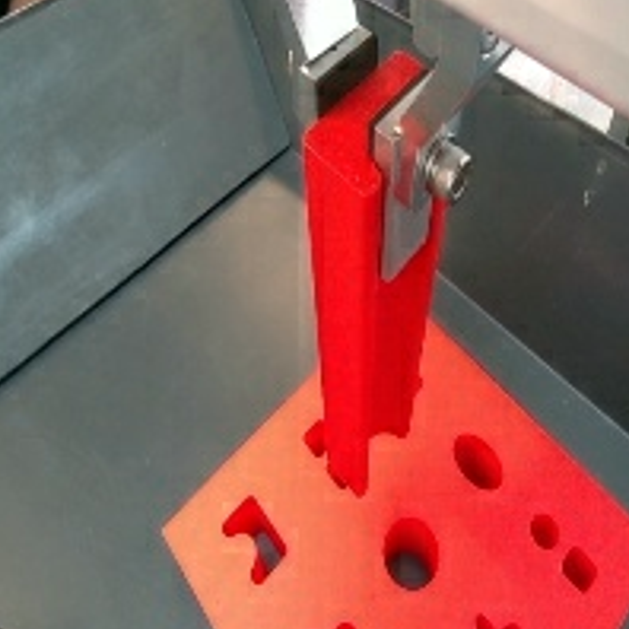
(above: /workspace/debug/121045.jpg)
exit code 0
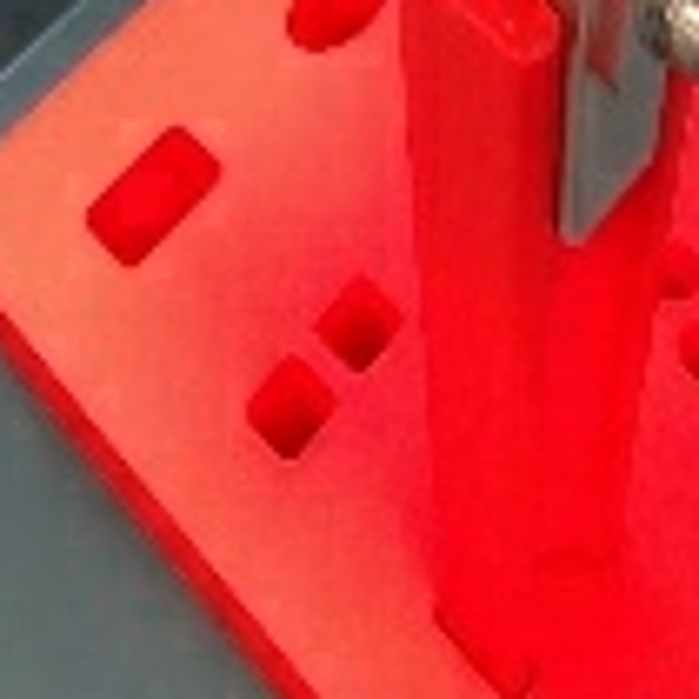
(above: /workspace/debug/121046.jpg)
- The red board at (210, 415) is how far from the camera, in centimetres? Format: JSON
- {"result_cm": 26.6}
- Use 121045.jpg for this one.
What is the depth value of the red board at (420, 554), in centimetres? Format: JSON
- {"result_cm": 34.1}
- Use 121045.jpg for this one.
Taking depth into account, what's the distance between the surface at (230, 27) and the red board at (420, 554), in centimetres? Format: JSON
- {"result_cm": 46.2}
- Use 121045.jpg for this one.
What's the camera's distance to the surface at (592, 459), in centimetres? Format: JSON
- {"result_cm": 38.4}
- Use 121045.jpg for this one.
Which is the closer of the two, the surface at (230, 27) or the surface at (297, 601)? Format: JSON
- {"result": "surface at (297, 601)"}
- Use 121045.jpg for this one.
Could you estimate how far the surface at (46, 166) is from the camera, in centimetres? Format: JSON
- {"result_cm": 48.0}
